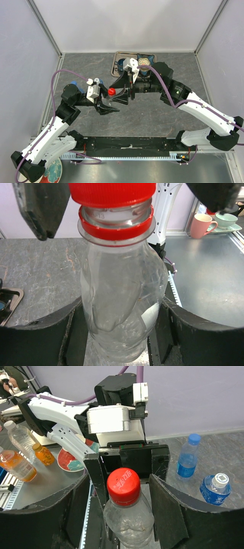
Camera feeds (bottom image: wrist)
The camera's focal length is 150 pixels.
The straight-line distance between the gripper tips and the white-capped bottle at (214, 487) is 32.8 cm.
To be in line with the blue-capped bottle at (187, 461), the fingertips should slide 22.0 cm right.
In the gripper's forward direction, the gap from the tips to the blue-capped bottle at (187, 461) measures 22.7 cm.
